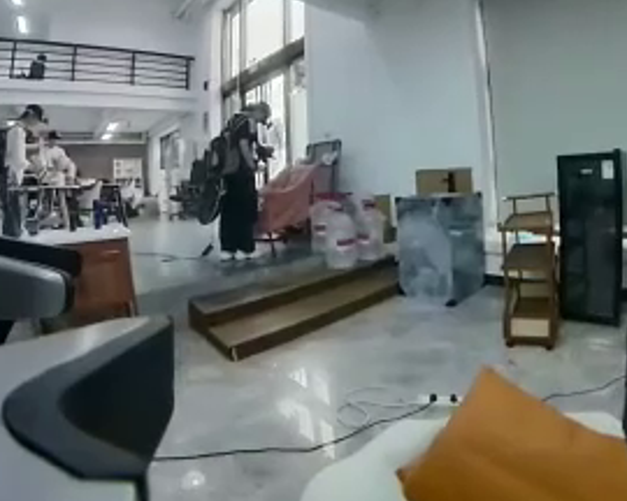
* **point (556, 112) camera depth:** 2.086 m
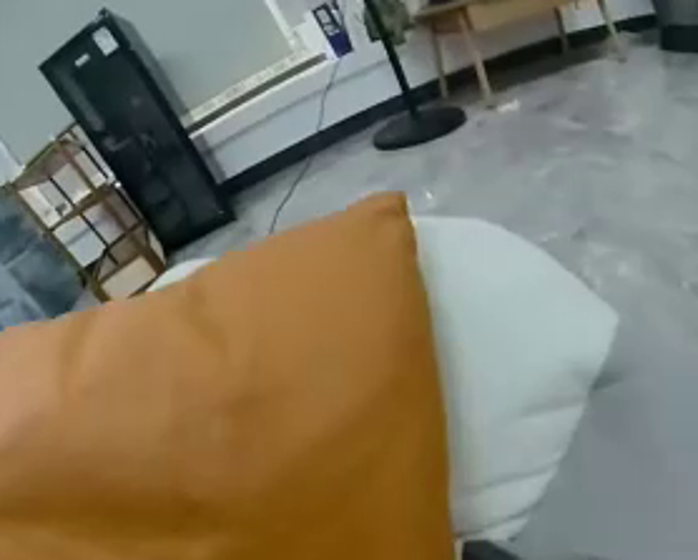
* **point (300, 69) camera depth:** 2.085 m
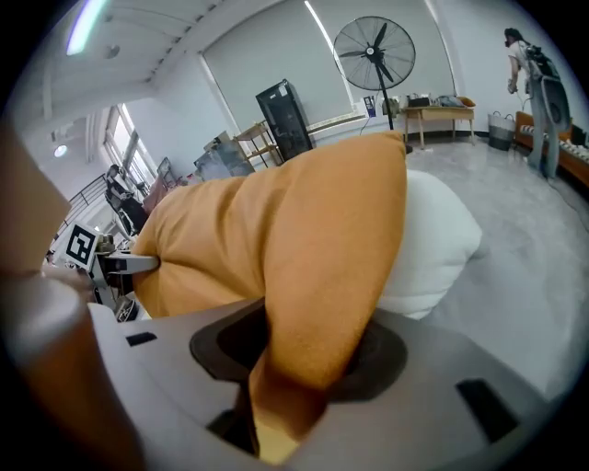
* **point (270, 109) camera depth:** 1.186 m
